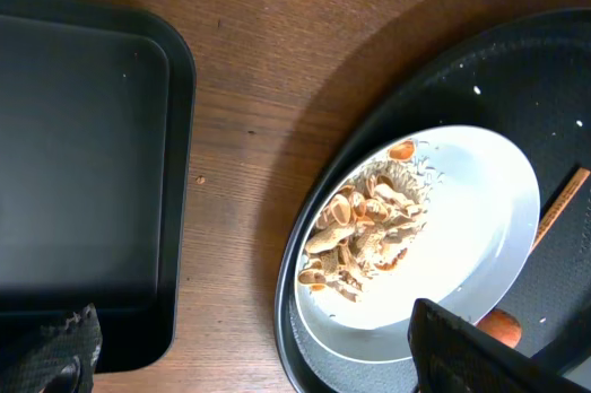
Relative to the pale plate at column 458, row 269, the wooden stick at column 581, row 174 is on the right in the image.
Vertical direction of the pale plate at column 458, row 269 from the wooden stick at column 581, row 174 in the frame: down
